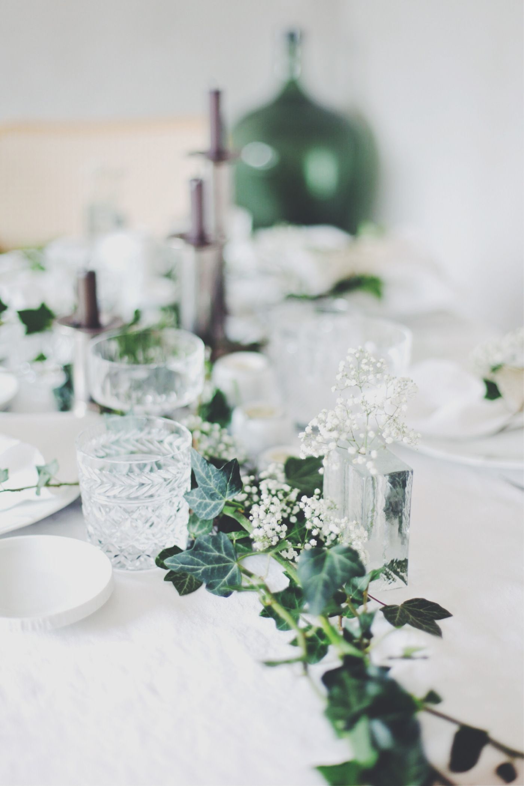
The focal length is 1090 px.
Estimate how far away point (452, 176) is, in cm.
157.8
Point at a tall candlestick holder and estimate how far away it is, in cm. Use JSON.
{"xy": [202, 277], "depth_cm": 105.6}
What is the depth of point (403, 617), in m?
0.712
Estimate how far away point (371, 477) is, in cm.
72.8
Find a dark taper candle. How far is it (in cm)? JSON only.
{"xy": [215, 126], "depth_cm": 108.1}
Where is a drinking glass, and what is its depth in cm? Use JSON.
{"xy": [134, 487], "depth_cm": 75.2}
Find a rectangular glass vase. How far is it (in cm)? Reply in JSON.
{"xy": [374, 507], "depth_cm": 73.4}
